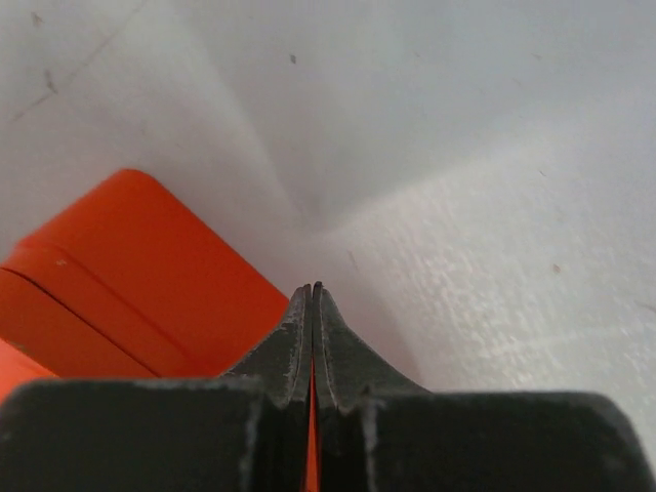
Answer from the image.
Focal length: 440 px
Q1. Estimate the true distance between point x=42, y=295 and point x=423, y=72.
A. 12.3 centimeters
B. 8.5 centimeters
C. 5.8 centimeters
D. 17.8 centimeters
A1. A. 12.3 centimeters

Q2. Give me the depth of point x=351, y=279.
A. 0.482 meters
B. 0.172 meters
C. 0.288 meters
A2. B. 0.172 meters

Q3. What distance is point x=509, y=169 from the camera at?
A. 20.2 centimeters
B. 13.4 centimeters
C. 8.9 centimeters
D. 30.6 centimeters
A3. B. 13.4 centimeters

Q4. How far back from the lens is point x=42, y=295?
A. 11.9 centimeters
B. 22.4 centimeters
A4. A. 11.9 centimeters

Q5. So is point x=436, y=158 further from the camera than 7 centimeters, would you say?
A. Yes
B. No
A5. A. Yes

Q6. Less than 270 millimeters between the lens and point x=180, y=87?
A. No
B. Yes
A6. B. Yes

